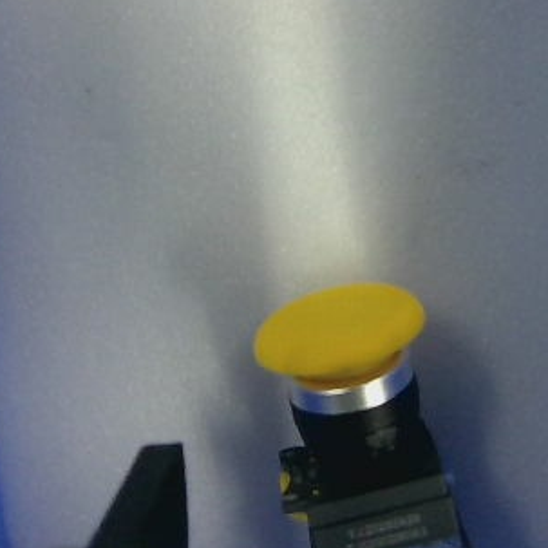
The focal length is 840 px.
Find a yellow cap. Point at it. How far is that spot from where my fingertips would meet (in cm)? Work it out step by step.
Where the fingertips would meet: pixel (418, 473), depth: about 16.0 cm
Yellow cap: pixel (337, 337), depth: about 18.6 cm
Ahead = object depth - fingertip depth = 18.6 - 16.0 = 2.6 cm
Right of the fingertips: about -1.6 cm
Down from the fingertips: about -2.0 cm
Straight-line distance = sqrt(ahead^2 + right^2 + down^2) = sqrt(2.6^2 + (-1.6)^2 + (-2.0)^2) = 3.6 cm
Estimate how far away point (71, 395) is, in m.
0.21
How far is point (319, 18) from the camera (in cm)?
19.9
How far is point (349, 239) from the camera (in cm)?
20.8
